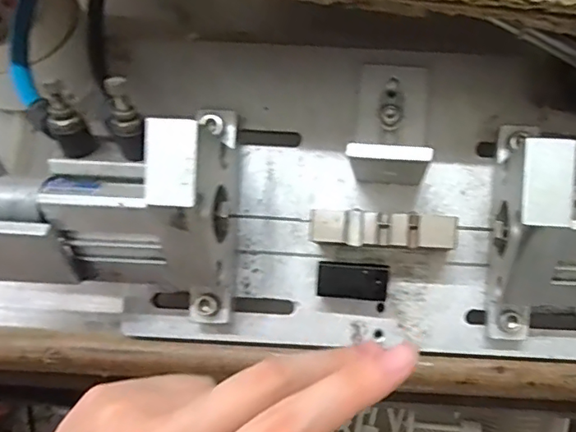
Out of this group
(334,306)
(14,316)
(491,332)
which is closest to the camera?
(491,332)

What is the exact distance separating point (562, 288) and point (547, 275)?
0.012m

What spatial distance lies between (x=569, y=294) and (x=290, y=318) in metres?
0.144

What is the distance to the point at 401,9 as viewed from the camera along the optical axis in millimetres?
215

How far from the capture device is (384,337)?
0.277 m

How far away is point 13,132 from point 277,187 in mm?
208

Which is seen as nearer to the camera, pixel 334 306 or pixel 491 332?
pixel 491 332

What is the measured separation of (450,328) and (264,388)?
0.460 feet

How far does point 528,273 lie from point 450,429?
356mm

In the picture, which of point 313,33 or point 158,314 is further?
point 313,33

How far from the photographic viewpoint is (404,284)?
27.7 cm

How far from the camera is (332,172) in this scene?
29.0 cm

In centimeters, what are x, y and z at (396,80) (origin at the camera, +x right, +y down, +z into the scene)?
(5.8, -6.9, 28.4)

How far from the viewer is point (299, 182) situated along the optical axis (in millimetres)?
292

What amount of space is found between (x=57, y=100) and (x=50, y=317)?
5.54 inches

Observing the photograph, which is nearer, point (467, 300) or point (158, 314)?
point (467, 300)

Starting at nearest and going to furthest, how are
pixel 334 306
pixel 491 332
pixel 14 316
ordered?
pixel 491 332, pixel 334 306, pixel 14 316

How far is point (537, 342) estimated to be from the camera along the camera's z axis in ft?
0.859

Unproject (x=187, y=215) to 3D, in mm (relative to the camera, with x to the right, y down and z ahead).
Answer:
(-40, 1, 234)

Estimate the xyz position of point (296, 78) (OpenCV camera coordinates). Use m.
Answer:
(0.007, -0.071, 0.297)

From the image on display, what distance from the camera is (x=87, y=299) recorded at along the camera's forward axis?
330 mm

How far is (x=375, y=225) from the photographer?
0.825ft

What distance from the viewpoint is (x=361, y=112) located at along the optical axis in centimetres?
28.6
